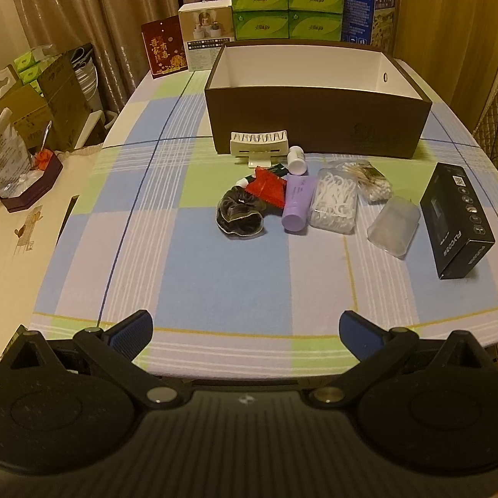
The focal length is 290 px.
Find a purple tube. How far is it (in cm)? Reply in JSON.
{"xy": [299, 187], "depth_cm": 36.5}
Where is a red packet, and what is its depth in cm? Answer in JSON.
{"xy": [163, 38], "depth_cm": 56.1}
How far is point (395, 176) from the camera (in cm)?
39.7
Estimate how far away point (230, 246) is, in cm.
34.3
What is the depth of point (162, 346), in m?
0.277
